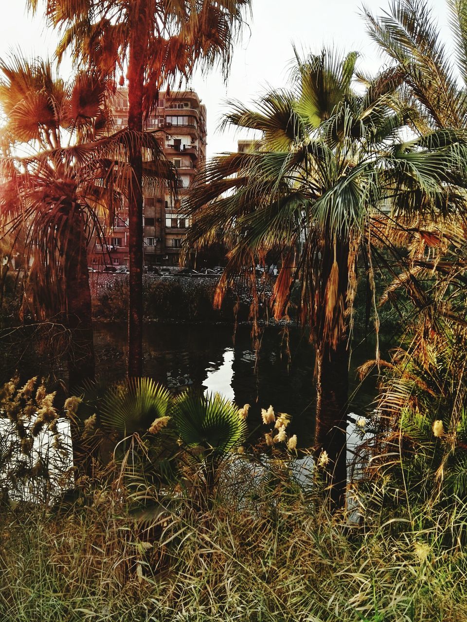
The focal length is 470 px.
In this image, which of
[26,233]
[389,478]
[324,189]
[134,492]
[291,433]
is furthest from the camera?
[291,433]

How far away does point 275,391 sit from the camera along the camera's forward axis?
1299cm

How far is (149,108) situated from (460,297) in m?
4.24

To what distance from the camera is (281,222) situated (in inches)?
152

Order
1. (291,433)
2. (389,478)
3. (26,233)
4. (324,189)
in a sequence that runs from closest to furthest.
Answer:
(389,478)
(324,189)
(26,233)
(291,433)

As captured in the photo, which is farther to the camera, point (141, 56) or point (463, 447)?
point (141, 56)

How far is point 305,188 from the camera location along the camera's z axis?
14.2 feet

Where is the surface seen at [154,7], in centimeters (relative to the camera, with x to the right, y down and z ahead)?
(-86, -330, 516)

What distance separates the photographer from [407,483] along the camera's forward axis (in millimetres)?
3498

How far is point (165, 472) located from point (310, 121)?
331 centimetres

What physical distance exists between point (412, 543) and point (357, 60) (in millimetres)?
4028

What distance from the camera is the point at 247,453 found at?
11.0ft

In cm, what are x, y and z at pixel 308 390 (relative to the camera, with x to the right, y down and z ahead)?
(215, 228, 1358)

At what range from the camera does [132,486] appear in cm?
325

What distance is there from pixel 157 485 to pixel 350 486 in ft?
4.32

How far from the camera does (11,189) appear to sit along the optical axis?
5348 mm

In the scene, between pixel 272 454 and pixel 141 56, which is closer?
pixel 272 454

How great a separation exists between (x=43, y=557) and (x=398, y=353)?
134 inches

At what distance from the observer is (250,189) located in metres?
3.97

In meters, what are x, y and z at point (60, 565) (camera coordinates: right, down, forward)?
(-1.03, 1.51, 2.82)

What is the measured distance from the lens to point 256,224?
3963 millimetres

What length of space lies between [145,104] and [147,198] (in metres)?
2.27

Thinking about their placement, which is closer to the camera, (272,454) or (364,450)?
(272,454)
